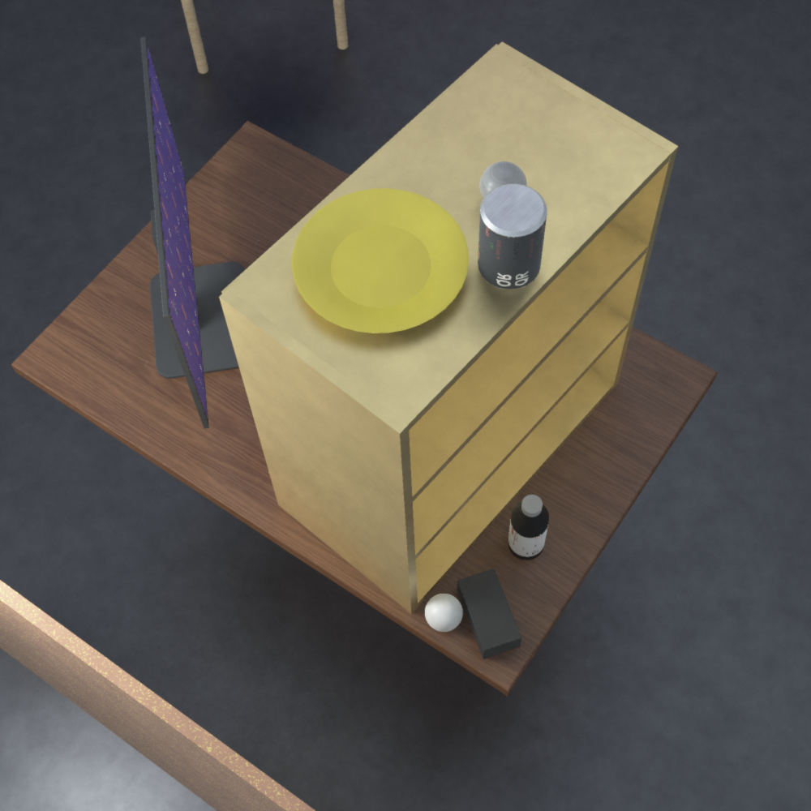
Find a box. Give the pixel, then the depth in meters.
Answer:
(488, 613), 1.808 meters

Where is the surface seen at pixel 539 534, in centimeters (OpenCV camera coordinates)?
(20.0, 19.1, 181.2)

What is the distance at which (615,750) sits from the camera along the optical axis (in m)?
2.361

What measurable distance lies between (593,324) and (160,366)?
736 millimetres

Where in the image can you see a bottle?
(528, 528)

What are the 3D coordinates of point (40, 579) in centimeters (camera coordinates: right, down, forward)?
(-76.9, 36.6, 256.3)

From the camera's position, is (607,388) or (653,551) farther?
(653,551)

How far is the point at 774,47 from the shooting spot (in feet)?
10.628

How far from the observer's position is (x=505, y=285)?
4.637 ft

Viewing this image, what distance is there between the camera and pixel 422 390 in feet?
4.473

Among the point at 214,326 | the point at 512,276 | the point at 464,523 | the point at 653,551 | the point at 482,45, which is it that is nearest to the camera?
the point at 512,276

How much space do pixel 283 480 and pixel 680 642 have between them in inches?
41.11

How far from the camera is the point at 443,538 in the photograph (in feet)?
6.232

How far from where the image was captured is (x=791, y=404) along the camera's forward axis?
8.919 ft

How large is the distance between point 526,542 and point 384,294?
56.8 cm

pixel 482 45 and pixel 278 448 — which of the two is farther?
pixel 482 45

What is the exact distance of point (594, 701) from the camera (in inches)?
94.79

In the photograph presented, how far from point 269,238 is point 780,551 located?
124.5 cm

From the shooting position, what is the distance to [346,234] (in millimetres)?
1464
